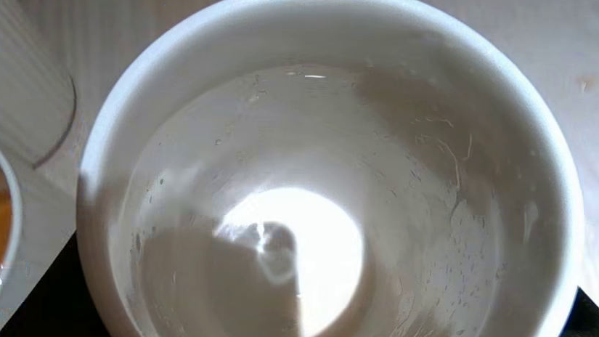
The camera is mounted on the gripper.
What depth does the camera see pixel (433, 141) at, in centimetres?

Roughly 11.0 centimetres.

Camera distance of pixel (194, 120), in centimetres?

Roughly 10.5 centimetres.

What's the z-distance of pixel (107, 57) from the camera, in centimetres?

Roughly 31.8 centimetres.

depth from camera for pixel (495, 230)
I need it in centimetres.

Roughly 9.8 centimetres.

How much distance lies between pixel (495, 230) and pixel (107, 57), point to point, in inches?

Roughly 11.5 inches.

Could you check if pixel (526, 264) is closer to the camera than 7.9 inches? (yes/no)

Yes.

